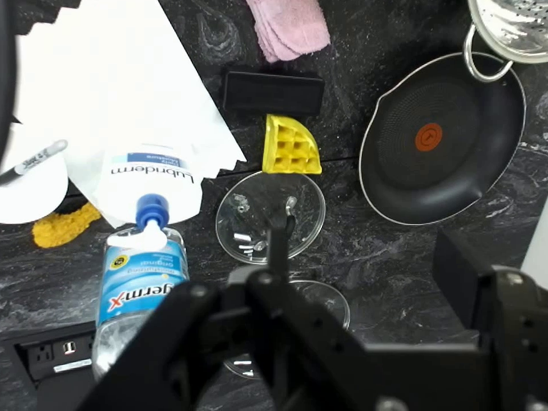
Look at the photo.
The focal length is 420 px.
The distance from the camera to the spot at pixel x=359, y=148 comes out to six hundred eighteen millimetres.
distance from the spot at pixel x=359, y=148 to the spot at pixel x=520, y=87 is roughly two hundred forty-one millimetres
In this photo, of the spot at pixel x=520, y=87 and the spot at pixel x=188, y=373, the more distant one is the spot at pixel x=520, y=87.
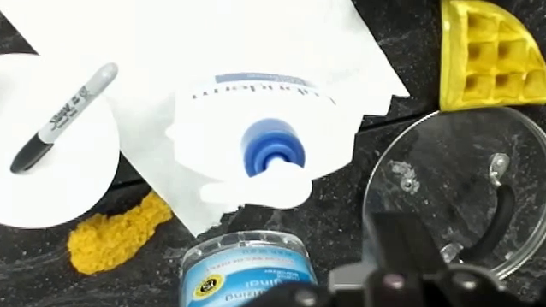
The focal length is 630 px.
The distance from the camera to the spot at pixel x=520, y=102 comes out to four hundred sixty-five millimetres.
distance from the spot at pixel x=464, y=38 to the spot at pixel x=335, y=0 is roughly ninety-five millimetres
In this photo, of the spot at pixel x=474, y=255 and the spot at pixel x=89, y=93, the more distant one is the spot at pixel x=474, y=255.
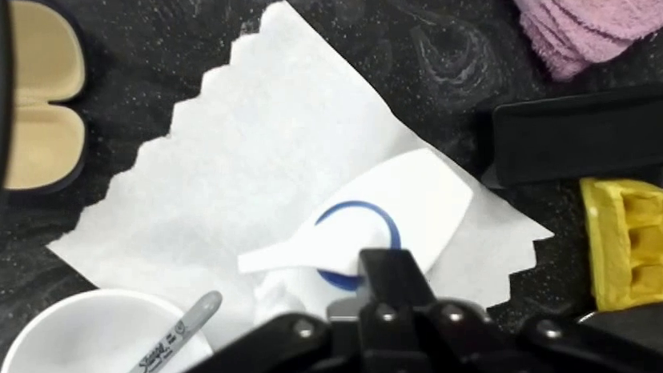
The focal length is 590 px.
The distance from the camera to the marker at x=168, y=347 comes out to two hundred ninety-two millimetres.
distance from the marker at x=168, y=347 to the bowl at x=53, y=372 is roughly seventy-nine millimetres
In this photo, of the spot at pixel x=70, y=309 and the spot at pixel x=646, y=80, the more distant one is the spot at pixel x=646, y=80.
